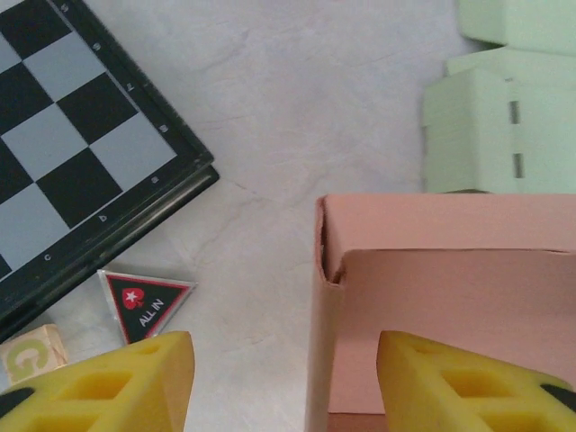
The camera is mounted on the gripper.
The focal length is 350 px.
Input: Judging from the image, how far is the wooden letter block at pixel (x=31, y=352) from the spot at (x=427, y=161) (mm)? No need to be exact.
Output: 314 mm.
Input: distance from camera to the spot at (x=398, y=30) (mm)? No need to be exact.
Output: 315 mm.
Input: Can you tell how far the wooden letter block at pixel (x=31, y=352) is from the camera (mm)? No need to be exact.
Output: 225 mm.
Input: Estimate the distance from the camera to the spot at (x=204, y=73). (in mm) No need to be exact.
Output: 293 mm.
Input: The spot at (x=61, y=390) is how far from the camera (mm)? No need to be exact.
Output: 63 mm.
